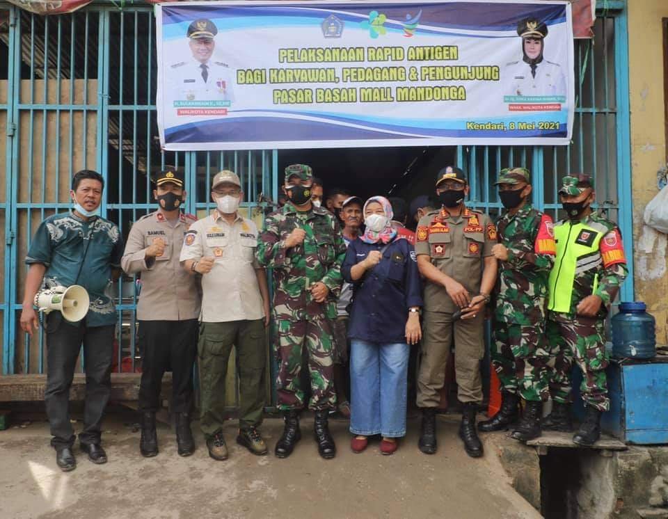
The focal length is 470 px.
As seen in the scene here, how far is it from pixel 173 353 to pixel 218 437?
0.71m

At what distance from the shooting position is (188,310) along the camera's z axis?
137 inches

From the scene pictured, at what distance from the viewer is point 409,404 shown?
4.32 meters

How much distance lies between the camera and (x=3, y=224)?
4.27m

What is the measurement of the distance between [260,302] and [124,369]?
1.94 metres

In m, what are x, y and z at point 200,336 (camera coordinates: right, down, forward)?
(-0.99, 0.57, 3.45)

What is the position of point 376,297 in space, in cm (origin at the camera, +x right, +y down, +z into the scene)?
(31, 28, 345)

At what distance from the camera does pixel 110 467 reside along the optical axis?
11.0 ft

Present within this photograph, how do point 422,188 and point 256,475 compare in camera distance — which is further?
point 422,188

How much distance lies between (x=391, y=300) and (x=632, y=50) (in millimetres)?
3496

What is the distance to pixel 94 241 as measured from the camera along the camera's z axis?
348cm

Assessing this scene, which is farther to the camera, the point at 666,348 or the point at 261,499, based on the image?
the point at 666,348

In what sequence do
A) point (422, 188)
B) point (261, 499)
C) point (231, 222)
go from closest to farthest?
point (261, 499) < point (231, 222) < point (422, 188)

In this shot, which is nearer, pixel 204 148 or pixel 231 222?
pixel 231 222

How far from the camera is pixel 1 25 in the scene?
14.3ft

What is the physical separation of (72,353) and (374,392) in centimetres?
223

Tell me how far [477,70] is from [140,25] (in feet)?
11.0

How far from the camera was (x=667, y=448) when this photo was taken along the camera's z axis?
3527 mm

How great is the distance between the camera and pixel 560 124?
14.1ft

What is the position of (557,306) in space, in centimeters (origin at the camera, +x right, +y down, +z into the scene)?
(167, 35, 349)

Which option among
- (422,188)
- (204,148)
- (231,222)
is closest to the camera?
(231,222)

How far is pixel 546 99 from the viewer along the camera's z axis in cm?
429

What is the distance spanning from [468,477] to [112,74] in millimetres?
5793
